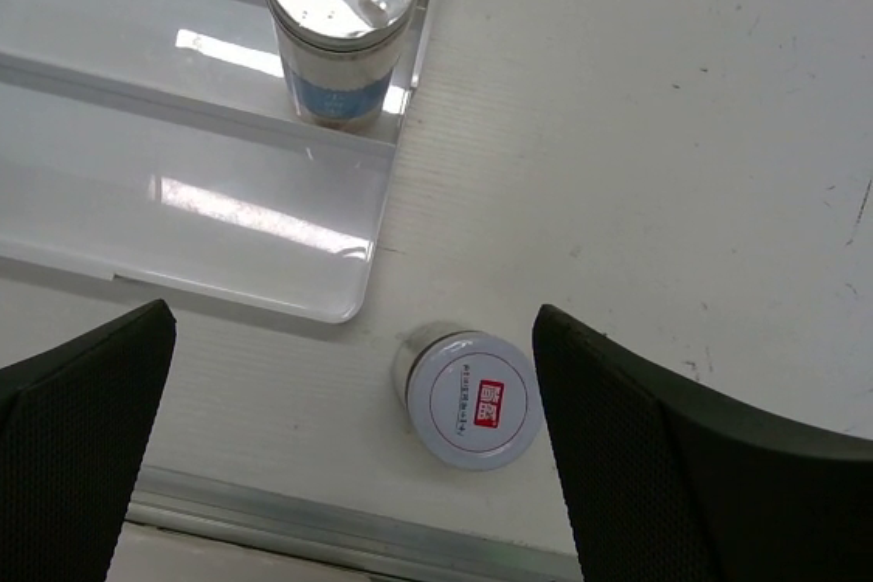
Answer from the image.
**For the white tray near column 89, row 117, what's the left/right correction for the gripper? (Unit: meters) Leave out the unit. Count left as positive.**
+0.165

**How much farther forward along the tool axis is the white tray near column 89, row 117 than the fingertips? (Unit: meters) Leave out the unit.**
0.204

